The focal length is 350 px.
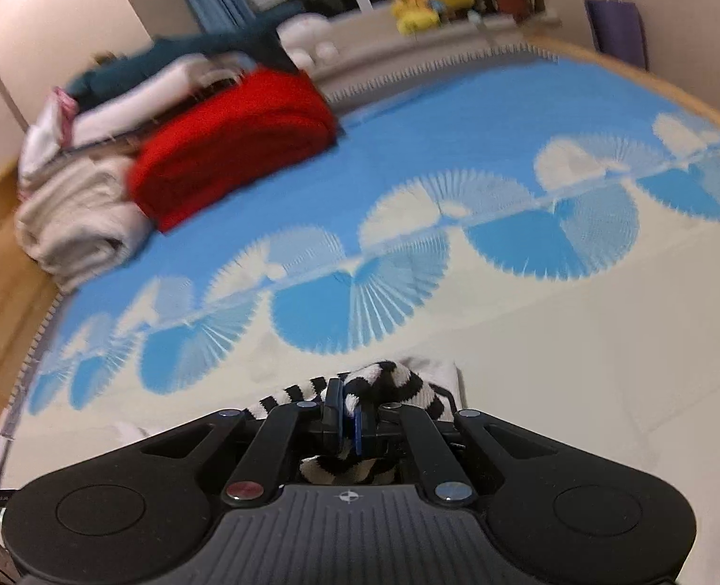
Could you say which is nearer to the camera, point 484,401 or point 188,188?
point 484,401

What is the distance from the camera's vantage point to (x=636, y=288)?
0.317m

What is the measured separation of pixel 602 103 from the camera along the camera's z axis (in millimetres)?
589

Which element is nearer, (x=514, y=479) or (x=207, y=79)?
(x=514, y=479)

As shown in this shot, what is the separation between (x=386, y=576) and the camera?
0.037 metres

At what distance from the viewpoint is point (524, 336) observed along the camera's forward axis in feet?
1.128

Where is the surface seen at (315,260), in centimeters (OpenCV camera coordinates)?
(-7.2, -5.1, 56.6)

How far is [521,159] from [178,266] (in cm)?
75.5

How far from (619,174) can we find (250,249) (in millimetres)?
686

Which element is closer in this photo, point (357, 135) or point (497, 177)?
point (497, 177)

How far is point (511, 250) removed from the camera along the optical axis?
0.428 meters

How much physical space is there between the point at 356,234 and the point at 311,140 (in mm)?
395

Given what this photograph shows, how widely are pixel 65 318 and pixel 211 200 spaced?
0.683 metres

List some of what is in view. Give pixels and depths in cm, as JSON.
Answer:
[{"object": "red folded garment", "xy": [230, 149], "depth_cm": 78.5}]

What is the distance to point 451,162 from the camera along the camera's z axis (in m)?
0.615

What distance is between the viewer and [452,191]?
0.556 meters

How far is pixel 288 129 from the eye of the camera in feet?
2.548

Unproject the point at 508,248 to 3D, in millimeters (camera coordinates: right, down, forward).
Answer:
(194, -58, 432)
